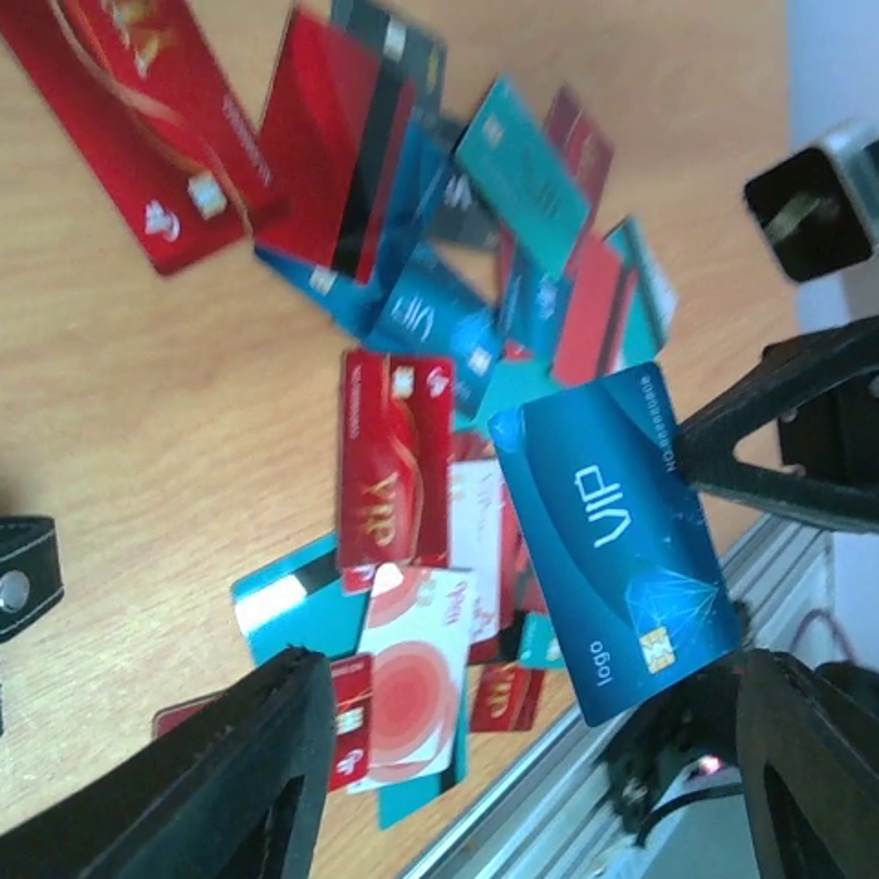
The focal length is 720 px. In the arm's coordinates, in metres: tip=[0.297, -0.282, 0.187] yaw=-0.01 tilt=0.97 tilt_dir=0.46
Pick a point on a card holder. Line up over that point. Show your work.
Card holder: at (6, 566)
Going straight down, the gripper lands at: (53, 521)
Offset right in the picture ≈ -0.017 m
Offset up in the picture ≈ -0.007 m
Picture right, in the arm's axes = (cos(yaw), sin(yaw)) = (cos(-0.01), sin(-0.01)) = (1.000, -0.010)
Picture up, in the arm's axes = (-sin(yaw), cos(yaw)) = (0.010, 1.000)
Move = offset right × picture right + offset up × picture up = -0.017 × (1.000, -0.010) + (-0.007) × (0.010, 1.000) = (-0.017, -0.007) m
Goal = tip + move = (0.297, -0.282) + (-0.017, -0.007) = (0.280, -0.289) m
Length of the move = √((-0.017)² + (-0.007)²) = 0.018 m
Lined up before moving (within 0.02 m)? 0.018 < 0.02, so yes
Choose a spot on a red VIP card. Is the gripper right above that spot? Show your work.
Red VIP card: at (127, 74)
Going straight down, the gripper lands at: (53, 521)
Offset right in the picture ≈ 0.021 m
Offset up in the picture ≈ 0.129 m
Picture right, in the arm's axes = (cos(yaw), sin(yaw)) = (cos(-0.01), sin(-0.01)) = (1.000, -0.010)
Picture up, in the arm's axes = (-sin(yaw), cos(yaw)) = (0.010, 1.000)
Move = offset right × picture right + offset up × picture up = 0.021 × (1.000, -0.010) + 0.129 × (0.010, 1.000) = (0.022, 0.129) m
Goal = tip + move = (0.297, -0.282) + (0.022, 0.129) = (0.319, -0.153) m
Length of the move = √(0.022² + 0.129²) = 0.131 m
Lined up (within 0.02 m)? 0.131 ≥ 0.02, so no
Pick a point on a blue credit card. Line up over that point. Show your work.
Blue credit card: at (612, 517)
Going straight down, the gripper lands at: (53, 521)
Offset right in the picture ≈ 0.085 m
Offset up in the picture ≈ 0.006 m
Picture right, in the arm's axes = (cos(yaw), sin(yaw)) = (cos(-0.01), sin(-0.01)) = (1.000, -0.010)
Picture up, in the arm's axes = (-sin(yaw), cos(yaw)) = (0.010, 1.000)
Move = offset right × picture right + offset up × picture up = 0.085 × (1.000, -0.010) + 0.006 × (0.010, 1.000) = (0.085, 0.005) m
Goal = tip + move = (0.297, -0.282) + (0.085, 0.005) = (0.382, -0.277) m
Length of the move = √(0.085² + 0.005²) = 0.085 m
Lined up before moving (within 0.02 m)? 0.085 ≥ 0.02, so no
